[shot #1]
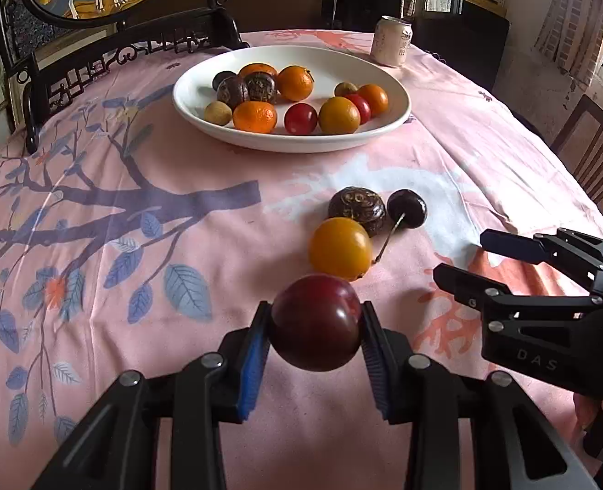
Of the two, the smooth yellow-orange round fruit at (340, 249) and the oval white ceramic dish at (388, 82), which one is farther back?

oval white ceramic dish

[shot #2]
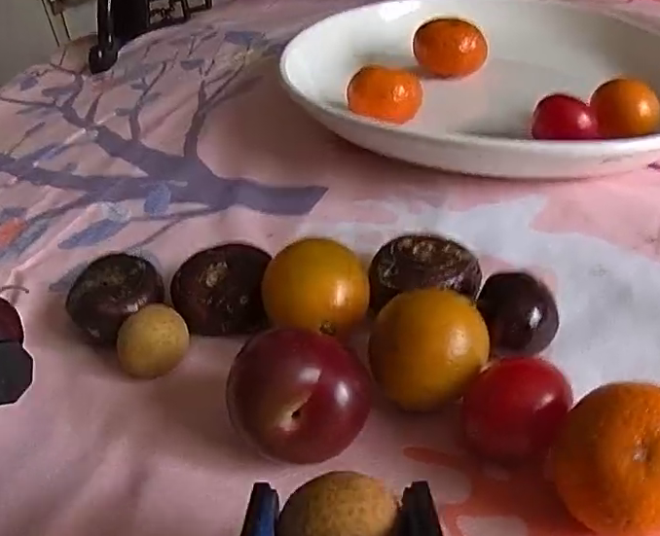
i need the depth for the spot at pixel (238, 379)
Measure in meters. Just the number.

0.160

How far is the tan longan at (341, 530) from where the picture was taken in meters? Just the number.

0.100

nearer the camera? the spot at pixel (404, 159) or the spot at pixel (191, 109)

spot at pixel (404, 159)

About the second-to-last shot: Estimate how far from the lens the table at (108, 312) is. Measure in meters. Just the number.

0.145

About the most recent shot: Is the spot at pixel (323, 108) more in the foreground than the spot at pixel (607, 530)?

no

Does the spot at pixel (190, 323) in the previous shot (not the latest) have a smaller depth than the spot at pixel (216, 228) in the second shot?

yes

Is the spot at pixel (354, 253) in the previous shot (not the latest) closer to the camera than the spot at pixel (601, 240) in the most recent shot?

yes

